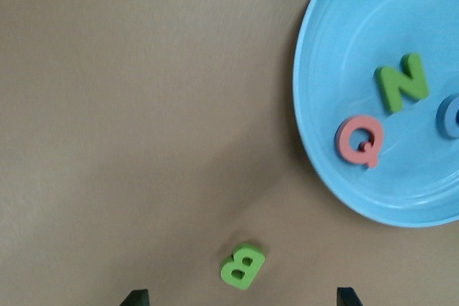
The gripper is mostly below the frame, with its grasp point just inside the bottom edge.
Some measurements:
[request] sideways + vertical offset from gripper axis to the blue plate located at (x=432, y=179)
[reply] Right 5.5 inches, then up 2.0 inches
[request] how far are the fingertips from the green b-like letter located at (x=239, y=269)?
[reply] 2.5 inches
[request] So how far away from us is the blue plate located at (x=432, y=179) in this picture?
[reply] 9.4 inches
